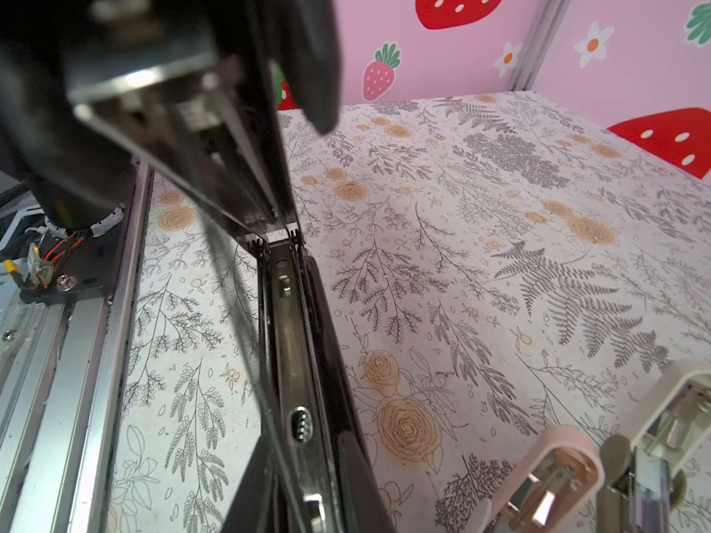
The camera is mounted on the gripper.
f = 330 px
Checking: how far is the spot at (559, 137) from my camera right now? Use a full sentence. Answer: Along the camera's viewing axis, the spot at (559, 137) is 56.7 centimeters out.
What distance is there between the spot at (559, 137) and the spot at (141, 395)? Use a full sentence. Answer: The actual distance between the spot at (559, 137) and the spot at (141, 395) is close to 64.6 centimeters.
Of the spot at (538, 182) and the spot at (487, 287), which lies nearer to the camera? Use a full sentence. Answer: Between the spot at (538, 182) and the spot at (487, 287), the lens is nearest to the spot at (487, 287).
